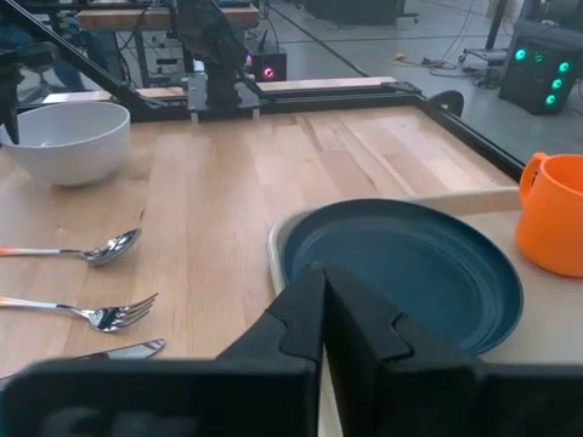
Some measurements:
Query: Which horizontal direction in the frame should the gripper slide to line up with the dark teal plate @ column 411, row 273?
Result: right
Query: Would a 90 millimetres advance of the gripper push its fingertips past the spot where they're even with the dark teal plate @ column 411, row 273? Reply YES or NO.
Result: NO
